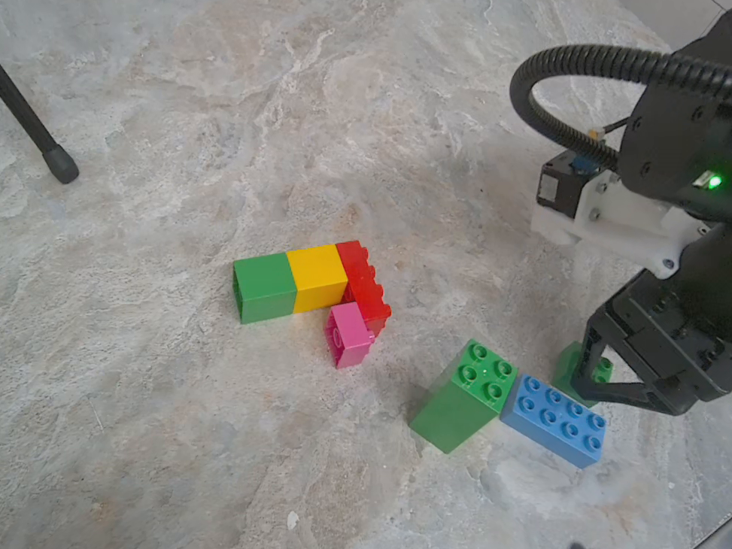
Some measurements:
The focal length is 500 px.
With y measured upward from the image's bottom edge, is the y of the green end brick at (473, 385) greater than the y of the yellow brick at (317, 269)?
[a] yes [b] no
b
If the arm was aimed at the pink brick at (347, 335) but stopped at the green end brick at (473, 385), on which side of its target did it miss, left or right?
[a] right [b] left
a
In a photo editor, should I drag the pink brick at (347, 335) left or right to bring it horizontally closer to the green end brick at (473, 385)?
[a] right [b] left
a
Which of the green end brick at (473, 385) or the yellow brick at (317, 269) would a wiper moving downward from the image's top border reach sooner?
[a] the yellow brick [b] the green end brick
a
